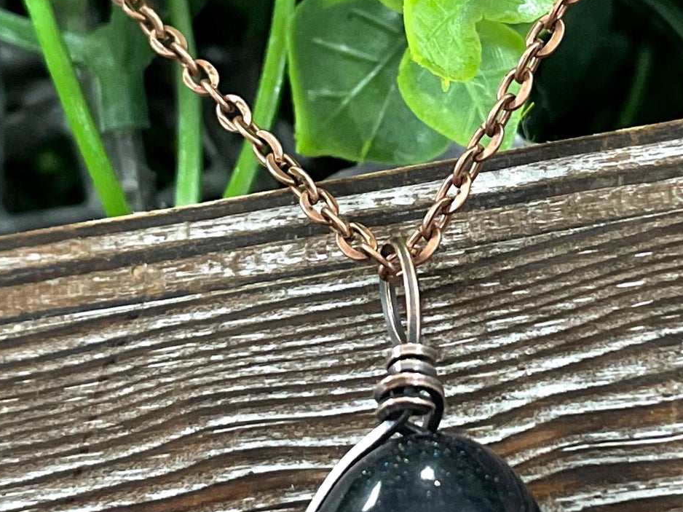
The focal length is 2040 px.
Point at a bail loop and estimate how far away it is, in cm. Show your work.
Pixel: (408, 348)
Edge pixels: (395, 239), (415, 427)
Size in pixels = √((415 − 395)² + (427 − 239)²) = 189 px
Actual size ≈ 1.3 cm
Depth = focal length × actual size ÷ size in pixels = 2040 × 1.3 ÷ 189 = 14.0 cm
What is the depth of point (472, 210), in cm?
14.2
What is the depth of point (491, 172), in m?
0.142
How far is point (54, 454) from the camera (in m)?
0.147
